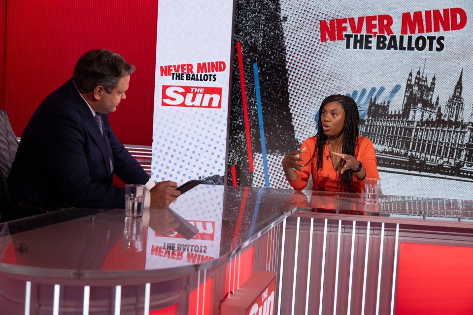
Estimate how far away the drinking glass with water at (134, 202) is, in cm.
155.2
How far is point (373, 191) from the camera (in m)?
2.291
